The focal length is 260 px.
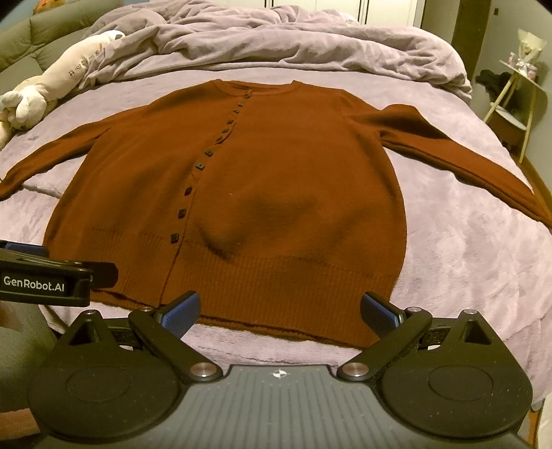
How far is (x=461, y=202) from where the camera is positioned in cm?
28.4

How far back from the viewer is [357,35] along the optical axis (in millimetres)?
652

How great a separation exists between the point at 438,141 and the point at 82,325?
0.511 m

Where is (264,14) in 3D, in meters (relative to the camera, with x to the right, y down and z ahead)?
(-0.065, -0.940, 0.820)

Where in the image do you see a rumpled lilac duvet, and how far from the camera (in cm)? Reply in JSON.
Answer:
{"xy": [276, 41], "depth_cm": 61.6}

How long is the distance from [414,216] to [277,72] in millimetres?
569

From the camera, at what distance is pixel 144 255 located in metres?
0.246

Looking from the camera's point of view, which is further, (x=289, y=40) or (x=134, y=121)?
(x=289, y=40)

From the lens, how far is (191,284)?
0.770ft

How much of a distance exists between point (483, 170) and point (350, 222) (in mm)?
296

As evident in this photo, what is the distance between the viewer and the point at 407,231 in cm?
25.8

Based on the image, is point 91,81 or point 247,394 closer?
point 247,394

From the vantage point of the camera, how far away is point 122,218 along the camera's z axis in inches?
10.45

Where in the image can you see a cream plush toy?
[51, 86]

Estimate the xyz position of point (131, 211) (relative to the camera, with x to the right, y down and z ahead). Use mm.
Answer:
(-176, -24, 270)

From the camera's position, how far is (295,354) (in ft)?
0.676

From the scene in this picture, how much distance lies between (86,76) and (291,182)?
98.1 centimetres

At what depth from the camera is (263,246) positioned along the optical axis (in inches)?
10.03

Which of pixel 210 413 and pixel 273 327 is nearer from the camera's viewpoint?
pixel 210 413

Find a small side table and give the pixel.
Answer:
[518, 75]
